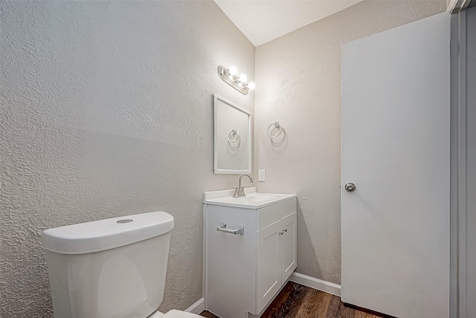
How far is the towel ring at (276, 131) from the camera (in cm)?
196.3
